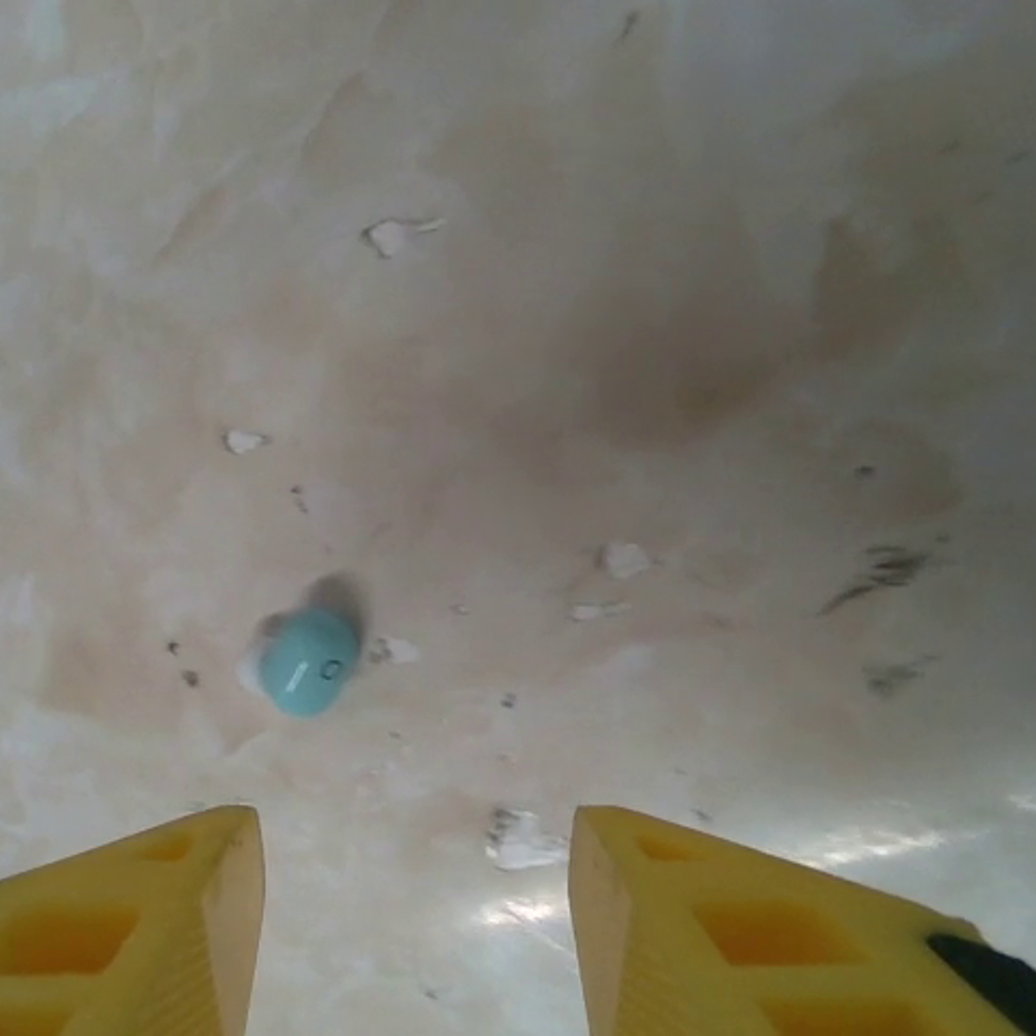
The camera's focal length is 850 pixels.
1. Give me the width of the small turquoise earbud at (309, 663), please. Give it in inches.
0.7
